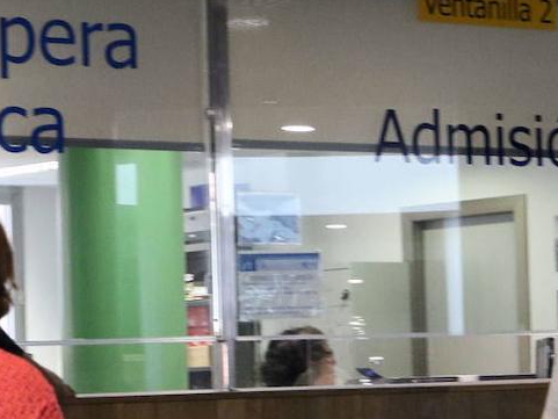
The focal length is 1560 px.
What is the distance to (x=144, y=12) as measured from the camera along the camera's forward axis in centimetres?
468

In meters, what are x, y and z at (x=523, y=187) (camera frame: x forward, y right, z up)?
(5.10, 0.80, 0.07)

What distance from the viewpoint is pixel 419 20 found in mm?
5009

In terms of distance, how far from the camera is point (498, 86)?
5.08 meters

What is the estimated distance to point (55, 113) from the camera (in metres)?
4.53

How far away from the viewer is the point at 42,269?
4.46 metres

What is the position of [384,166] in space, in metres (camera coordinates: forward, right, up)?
(4.91, 0.33, 0.13)

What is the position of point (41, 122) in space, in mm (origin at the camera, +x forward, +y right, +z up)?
(4510, -685, 250)

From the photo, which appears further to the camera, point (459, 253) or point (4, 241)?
point (459, 253)

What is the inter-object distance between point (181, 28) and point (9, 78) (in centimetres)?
56

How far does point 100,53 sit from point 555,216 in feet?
5.19

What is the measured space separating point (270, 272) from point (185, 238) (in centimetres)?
29

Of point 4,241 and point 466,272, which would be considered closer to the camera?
point 4,241

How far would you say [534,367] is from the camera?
4997mm

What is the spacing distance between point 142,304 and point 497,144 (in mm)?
1315

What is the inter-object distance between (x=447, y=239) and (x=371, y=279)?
0.98 feet

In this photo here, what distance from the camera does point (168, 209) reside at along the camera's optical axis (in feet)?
15.3

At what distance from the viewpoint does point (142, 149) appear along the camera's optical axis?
462cm

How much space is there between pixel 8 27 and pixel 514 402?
1.94 m

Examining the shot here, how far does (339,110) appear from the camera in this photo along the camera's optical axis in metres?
4.88
